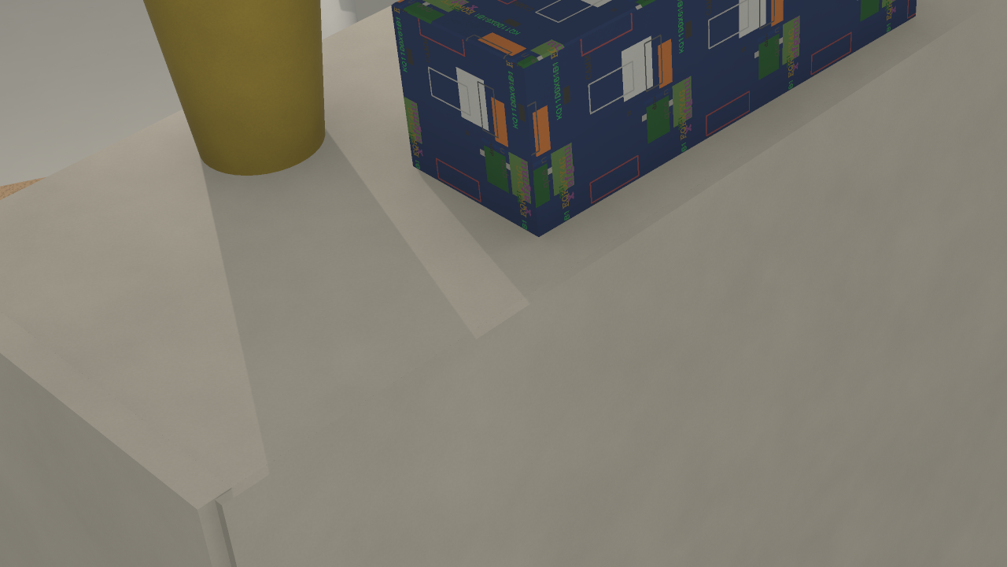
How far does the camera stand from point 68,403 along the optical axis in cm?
54.7

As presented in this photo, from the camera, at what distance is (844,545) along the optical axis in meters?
0.81

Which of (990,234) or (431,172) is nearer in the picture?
(431,172)

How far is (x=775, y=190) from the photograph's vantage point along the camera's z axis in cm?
64.7

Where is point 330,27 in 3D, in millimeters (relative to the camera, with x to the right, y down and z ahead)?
(-174, -256, 1744)

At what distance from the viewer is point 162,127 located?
0.68 metres

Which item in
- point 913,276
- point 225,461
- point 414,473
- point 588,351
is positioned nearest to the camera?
point 225,461

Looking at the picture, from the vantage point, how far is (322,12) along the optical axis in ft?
5.69

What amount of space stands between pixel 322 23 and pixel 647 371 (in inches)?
46.02

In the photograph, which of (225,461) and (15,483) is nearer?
(225,461)

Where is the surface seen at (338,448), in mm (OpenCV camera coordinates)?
(-50, 50, 530)

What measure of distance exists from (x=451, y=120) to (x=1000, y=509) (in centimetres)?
46.0

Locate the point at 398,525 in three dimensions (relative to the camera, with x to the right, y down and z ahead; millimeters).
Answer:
(-34, 79, 566)

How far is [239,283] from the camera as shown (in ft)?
1.94

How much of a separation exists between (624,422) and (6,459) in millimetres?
223

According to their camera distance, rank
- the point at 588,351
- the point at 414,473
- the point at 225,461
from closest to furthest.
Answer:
the point at 225,461, the point at 414,473, the point at 588,351

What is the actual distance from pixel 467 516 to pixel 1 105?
4.435 feet

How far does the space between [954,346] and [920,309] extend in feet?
0.16

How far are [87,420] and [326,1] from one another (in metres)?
1.23

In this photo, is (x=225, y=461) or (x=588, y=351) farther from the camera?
(x=588, y=351)

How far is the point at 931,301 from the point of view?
77.2 cm

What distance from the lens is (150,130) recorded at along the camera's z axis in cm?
68.1

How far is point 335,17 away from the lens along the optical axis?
1.74 m
